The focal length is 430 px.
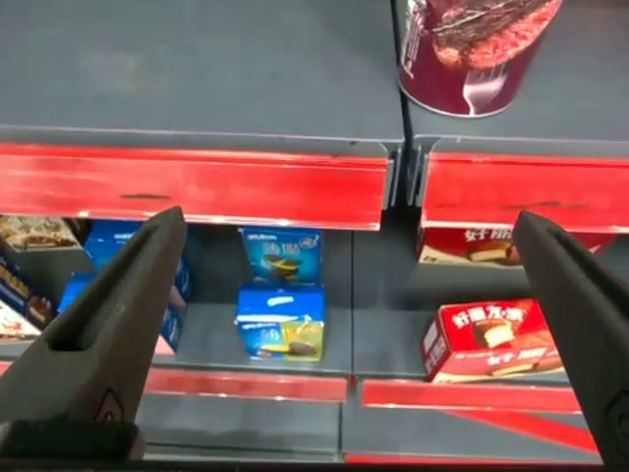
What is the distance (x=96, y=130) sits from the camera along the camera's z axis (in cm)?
22.5

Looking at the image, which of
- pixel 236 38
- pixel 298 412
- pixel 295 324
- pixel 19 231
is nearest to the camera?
pixel 236 38

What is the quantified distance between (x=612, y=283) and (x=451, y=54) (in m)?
0.149

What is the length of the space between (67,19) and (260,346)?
1.257 feet

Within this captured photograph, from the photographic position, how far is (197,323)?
1.941 feet

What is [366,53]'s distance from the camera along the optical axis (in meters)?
0.259

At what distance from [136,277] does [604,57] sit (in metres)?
0.288

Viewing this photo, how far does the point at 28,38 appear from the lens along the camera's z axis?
10.56 inches

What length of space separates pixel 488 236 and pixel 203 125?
473mm

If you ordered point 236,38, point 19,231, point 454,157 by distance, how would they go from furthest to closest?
point 19,231 > point 236,38 > point 454,157

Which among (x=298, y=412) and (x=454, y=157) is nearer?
(x=454, y=157)

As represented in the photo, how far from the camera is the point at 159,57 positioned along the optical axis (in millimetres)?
259

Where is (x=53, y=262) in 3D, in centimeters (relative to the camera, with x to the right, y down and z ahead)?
(-37.7, 3.9, 62.2)

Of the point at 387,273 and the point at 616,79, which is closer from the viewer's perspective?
the point at 616,79

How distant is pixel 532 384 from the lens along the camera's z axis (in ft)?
1.810

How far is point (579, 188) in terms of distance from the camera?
0.224 meters

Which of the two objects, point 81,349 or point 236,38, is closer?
point 81,349

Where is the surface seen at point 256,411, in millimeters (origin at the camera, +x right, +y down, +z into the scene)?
(-114, 345, 844)

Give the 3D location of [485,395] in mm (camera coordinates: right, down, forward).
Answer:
(227, 211, 562)

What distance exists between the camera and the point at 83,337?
0.266 feet

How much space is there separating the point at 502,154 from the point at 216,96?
158 millimetres

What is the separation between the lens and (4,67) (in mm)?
253

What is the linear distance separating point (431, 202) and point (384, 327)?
381 mm
